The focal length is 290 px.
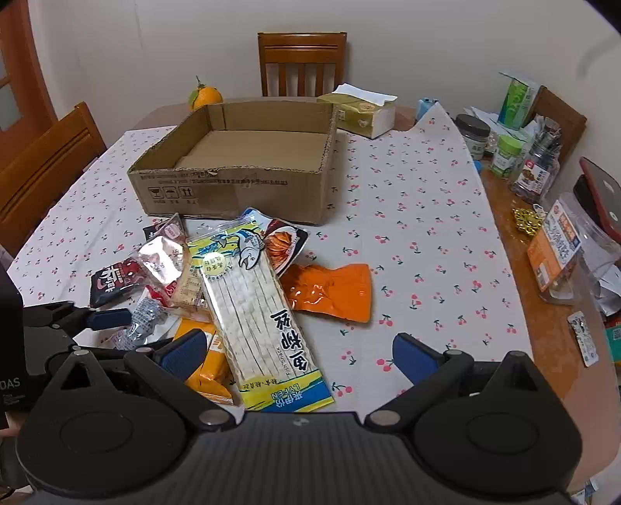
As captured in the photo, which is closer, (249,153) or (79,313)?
(79,313)

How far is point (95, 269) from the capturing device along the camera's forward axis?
0.32m

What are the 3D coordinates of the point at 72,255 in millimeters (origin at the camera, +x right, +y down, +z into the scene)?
(-344, -17, 334)

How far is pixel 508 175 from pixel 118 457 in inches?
24.45

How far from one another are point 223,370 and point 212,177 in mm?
211

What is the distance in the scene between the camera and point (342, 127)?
522mm

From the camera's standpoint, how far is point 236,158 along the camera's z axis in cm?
43.8

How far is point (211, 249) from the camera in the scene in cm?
25.2

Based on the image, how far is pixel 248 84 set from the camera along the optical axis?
4.006ft

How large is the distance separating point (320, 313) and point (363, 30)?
51.12 inches

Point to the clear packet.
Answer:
(143, 318)

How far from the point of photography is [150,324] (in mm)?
256

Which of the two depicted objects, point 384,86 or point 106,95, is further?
point 106,95

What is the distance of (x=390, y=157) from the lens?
462mm

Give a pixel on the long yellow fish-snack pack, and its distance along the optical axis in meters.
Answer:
[264, 310], 0.237 meters

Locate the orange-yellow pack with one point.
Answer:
(205,368)

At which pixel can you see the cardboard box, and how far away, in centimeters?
[241, 190], 32.2 centimeters

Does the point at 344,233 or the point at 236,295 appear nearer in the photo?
the point at 236,295

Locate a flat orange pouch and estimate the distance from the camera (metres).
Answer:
[330, 291], 0.269 metres

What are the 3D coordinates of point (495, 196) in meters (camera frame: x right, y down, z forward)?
(0.335, -0.119, 0.404)

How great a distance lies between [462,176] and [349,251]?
0.27 m

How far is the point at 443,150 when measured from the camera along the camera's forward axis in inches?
17.92
